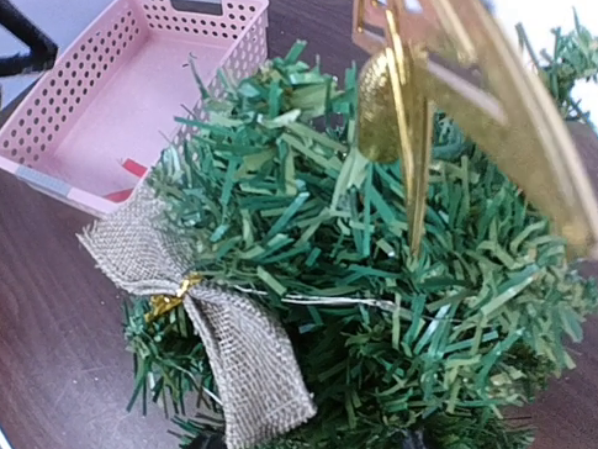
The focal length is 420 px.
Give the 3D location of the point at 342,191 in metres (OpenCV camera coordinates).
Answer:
(0.010, -0.008, 0.097)

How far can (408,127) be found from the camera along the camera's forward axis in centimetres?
6.7

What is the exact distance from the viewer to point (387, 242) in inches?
4.00

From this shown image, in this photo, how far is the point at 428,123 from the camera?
6.6 cm

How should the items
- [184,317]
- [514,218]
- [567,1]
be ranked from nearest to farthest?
1. [514,218]
2. [184,317]
3. [567,1]

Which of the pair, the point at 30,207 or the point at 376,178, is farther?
the point at 30,207

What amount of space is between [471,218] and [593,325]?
0.355 metres

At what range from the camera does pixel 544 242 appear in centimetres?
7.6

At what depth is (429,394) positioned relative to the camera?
0.328ft

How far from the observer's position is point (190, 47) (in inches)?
19.91

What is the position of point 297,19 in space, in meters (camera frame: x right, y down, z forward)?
(-0.003, -0.281, 0.528)

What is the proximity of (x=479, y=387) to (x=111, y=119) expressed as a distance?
484 millimetres

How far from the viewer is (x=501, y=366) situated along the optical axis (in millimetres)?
93

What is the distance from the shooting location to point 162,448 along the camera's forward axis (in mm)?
301

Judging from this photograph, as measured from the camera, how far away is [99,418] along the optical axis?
31.2 cm

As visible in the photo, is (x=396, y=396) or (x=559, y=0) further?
(x=559, y=0)

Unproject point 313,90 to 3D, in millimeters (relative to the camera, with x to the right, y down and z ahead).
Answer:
(3, -30, 91)

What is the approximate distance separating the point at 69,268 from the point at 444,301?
0.388 metres

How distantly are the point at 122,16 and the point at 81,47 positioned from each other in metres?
0.078

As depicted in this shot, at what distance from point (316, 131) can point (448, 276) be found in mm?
46

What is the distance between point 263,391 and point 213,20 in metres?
0.478

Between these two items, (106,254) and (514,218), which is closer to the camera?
(514,218)

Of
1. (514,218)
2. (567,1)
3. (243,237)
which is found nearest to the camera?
(514,218)
